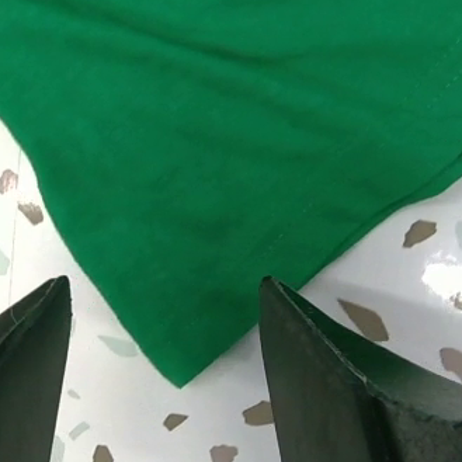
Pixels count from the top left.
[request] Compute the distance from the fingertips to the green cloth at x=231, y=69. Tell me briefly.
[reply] About 6.8 centimeters.
